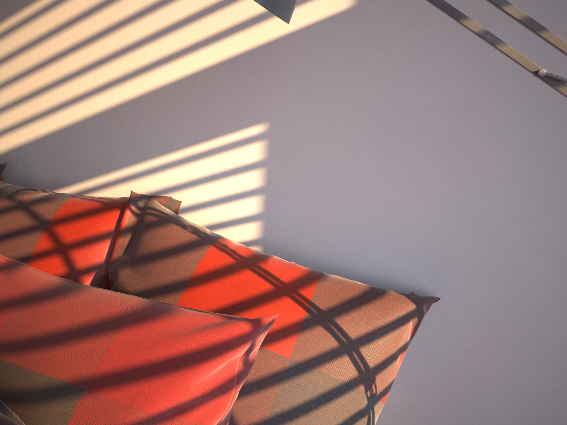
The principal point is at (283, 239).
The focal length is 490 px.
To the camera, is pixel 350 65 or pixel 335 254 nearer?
pixel 350 65

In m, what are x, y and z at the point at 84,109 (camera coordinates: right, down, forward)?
(-0.59, -0.38, 1.45)

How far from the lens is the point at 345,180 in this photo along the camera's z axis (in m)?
1.18

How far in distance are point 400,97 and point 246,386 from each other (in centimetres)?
69

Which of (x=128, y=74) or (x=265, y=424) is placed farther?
(x=128, y=74)

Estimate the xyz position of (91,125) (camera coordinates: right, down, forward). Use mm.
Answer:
(-573, -340, 1460)

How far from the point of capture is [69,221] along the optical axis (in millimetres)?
1217

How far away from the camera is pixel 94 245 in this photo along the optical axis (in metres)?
1.20

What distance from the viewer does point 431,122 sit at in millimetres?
1069

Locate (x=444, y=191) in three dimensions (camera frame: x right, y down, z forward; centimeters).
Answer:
(36, -11, 109)

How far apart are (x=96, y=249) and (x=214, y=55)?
567 mm

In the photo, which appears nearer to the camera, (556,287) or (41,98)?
(556,287)

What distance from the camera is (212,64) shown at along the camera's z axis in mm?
1248

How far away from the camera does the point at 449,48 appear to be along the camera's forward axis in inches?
40.1

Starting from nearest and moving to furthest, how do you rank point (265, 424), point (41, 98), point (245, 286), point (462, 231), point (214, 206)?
point (265, 424) → point (245, 286) → point (462, 231) → point (214, 206) → point (41, 98)

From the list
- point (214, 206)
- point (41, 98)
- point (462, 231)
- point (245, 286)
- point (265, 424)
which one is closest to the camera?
point (265, 424)

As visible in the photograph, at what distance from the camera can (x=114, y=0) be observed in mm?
1317

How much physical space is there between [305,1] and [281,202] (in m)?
0.47

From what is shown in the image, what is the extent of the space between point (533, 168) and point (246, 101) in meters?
0.68

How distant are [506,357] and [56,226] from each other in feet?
3.68

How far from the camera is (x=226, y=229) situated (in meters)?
1.36

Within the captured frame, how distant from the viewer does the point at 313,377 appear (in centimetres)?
95

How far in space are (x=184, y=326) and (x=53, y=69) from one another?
1050 mm
